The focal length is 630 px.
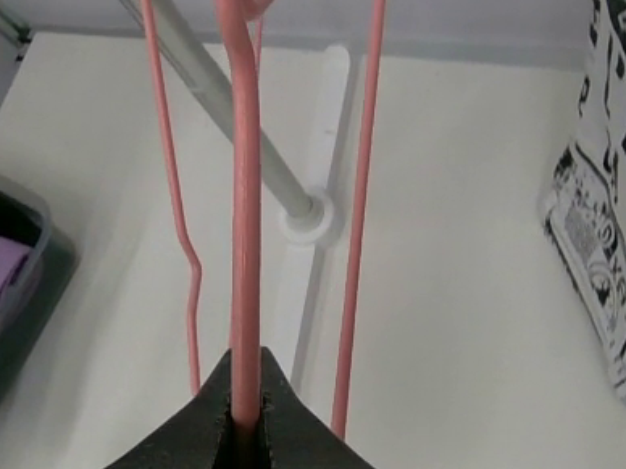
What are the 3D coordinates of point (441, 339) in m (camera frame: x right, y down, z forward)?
(0.105, 0.087, 0.530)

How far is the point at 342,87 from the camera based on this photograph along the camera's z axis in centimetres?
63.3

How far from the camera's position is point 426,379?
521mm

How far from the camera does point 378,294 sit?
1.846 feet

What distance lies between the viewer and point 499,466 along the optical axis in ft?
1.57

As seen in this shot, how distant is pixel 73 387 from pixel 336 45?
442 mm

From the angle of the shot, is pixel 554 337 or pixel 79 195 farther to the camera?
pixel 79 195

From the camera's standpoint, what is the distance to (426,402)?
515 millimetres

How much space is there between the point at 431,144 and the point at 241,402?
52.0 centimetres

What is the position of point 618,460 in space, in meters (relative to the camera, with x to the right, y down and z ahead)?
(0.217, 0.161, 0.457)

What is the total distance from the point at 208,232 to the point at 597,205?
36.3 centimetres

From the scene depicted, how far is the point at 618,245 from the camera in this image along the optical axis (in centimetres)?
41.2

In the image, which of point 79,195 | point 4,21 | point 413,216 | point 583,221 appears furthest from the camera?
point 4,21

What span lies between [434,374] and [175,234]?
0.30 metres

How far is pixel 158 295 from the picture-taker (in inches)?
25.19

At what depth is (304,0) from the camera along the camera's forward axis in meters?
0.65

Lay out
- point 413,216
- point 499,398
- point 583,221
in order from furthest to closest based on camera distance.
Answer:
1. point 413,216
2. point 499,398
3. point 583,221

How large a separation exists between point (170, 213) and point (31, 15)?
16.28 inches

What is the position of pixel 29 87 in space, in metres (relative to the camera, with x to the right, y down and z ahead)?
(-0.381, -0.198, 0.832)

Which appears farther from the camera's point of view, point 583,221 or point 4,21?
point 4,21

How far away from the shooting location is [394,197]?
59.2cm

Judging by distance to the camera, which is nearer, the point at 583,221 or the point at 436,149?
the point at 583,221

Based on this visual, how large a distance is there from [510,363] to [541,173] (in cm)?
16.5
